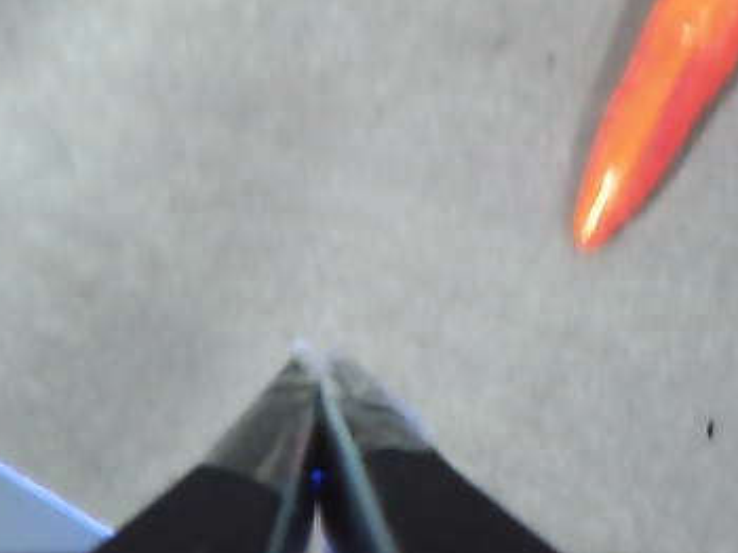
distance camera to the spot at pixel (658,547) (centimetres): 32.9
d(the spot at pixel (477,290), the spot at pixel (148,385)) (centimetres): 14.1
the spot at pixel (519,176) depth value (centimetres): 39.0
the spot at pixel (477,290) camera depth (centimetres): 37.7
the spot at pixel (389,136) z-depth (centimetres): 41.2
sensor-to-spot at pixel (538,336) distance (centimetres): 36.4
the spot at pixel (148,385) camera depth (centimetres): 39.7
